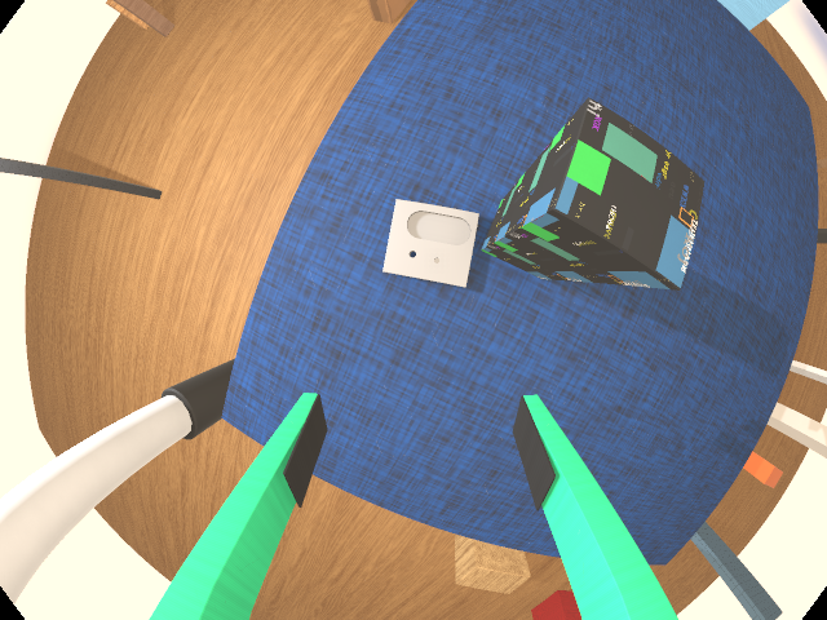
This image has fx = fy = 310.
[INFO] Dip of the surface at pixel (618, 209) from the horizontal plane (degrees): 0°
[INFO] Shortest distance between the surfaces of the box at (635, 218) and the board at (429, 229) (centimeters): 0.9 centimetres
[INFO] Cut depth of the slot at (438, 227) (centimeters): 0.6 centimetres
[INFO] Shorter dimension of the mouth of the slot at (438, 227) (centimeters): 3.0 centimetres
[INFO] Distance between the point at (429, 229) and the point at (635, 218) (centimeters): 23.5 centimetres
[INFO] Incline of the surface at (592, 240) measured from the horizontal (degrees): 90°
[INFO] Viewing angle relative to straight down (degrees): 8°
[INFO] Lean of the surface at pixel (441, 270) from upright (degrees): 89°
